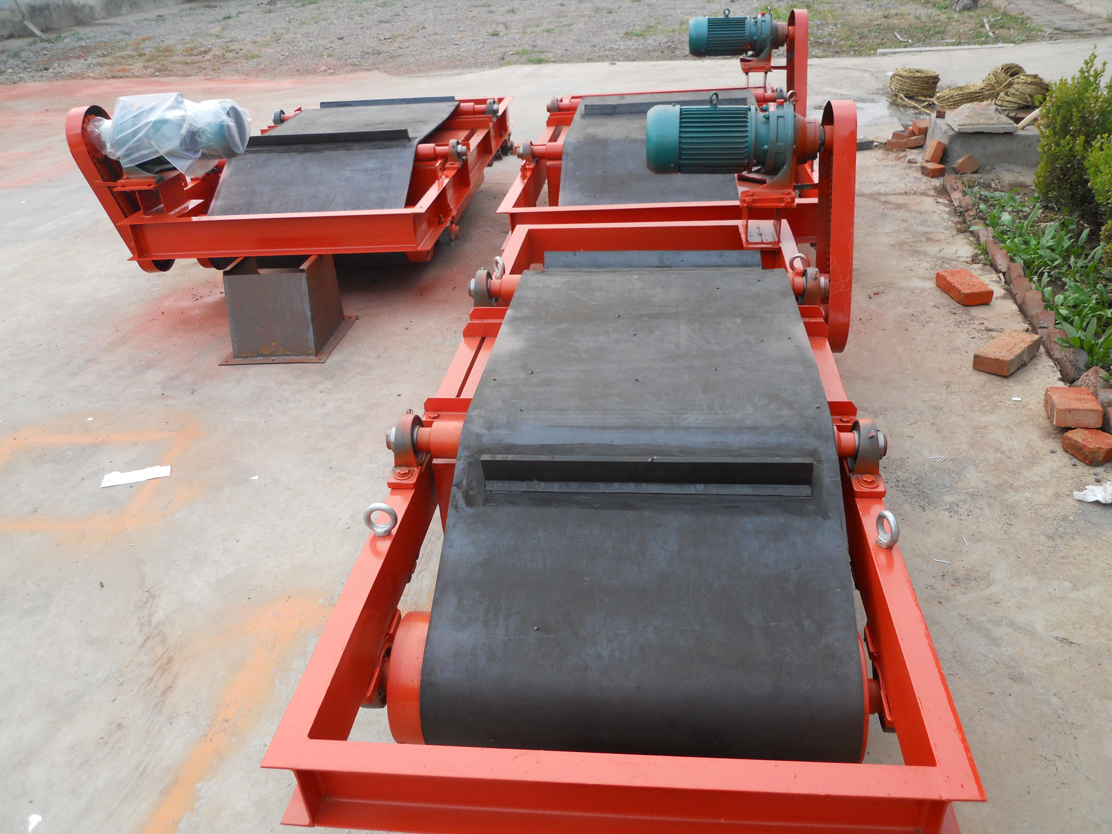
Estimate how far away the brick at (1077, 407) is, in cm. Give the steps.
Edge pixels: (1044, 408), (1102, 408)
Actual span ≈ 16.6 cm
Span in pixels = 1102 - 1044 = 58 px
Focal length ≈ 900 px
Distance from the camera = focal length × actual span / span in pixels = 900 × 16.6 / 58 = 257.6 cm
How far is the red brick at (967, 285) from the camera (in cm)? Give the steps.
Edge pixels: (941, 270), (988, 303)
Actual span ≈ 22.1 cm
Span in pixels = √((988 - 941)² + (303 - 270)²) = 57 px
Distance from the camera = focal length × actual span / span in pixels = 900 × 22.1 / 57 = 348.9 cm
